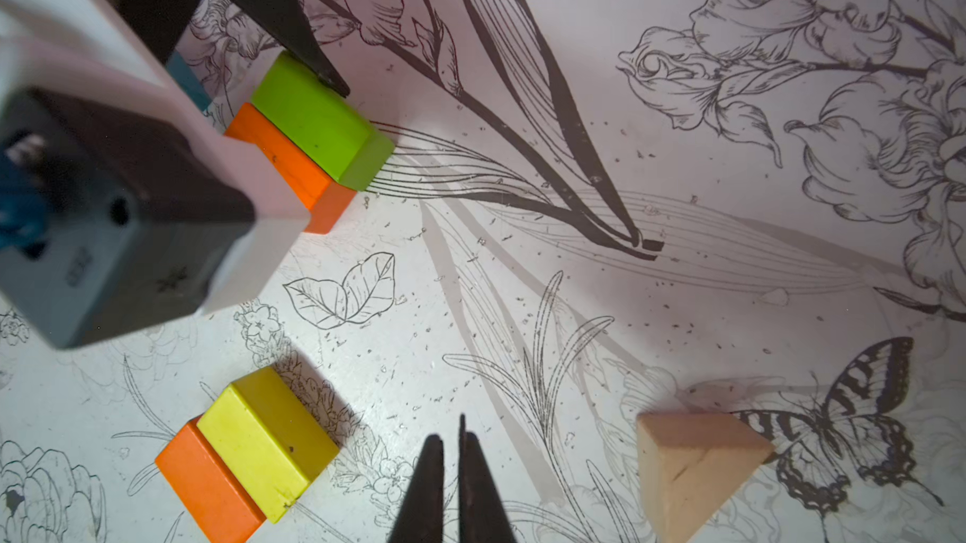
[request] Which vertical direction in the image should the gripper move in to line up with the orange block at pixel (x=219, y=504)?
[reply] down
[request] Does the distance from the fingertips to the yellow block at pixel (x=272, y=445), in a straight line, come to more than 210mm?
[reply] no
[request] Vertically in the frame, which direction is the orange block at pixel (x=219, y=504) from the green block at pixel (x=336, y=136): down or up?
[reply] down
[request] Which sideways direction, as seen in the image, moves the gripper away from the orange block at pixel (x=219, y=504)?
[reply] right
[request] Would the green block at pixel (x=336, y=136) need to be nudged right or left to be horizontally centred in the image?
[reply] right
